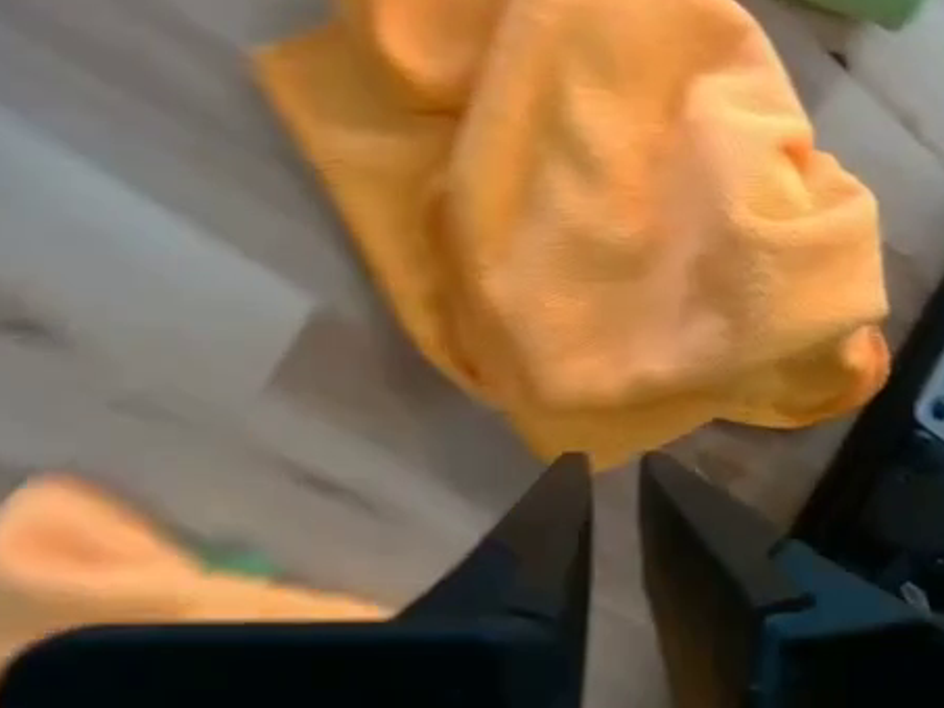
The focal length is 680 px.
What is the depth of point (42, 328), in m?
0.202
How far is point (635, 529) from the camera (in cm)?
26.2
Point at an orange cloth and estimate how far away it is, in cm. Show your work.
Position in the image: (617, 234)
Edge pixels: (396, 314), (789, 84)
Size in the image = √((789 - 396)² + (314 - 84)²) = 455 px
True size ≈ 14.5 cm
Depth = focal length · true size / size in the image = 680 · 14.5 / 455 = 21.7 cm
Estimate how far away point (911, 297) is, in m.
0.278
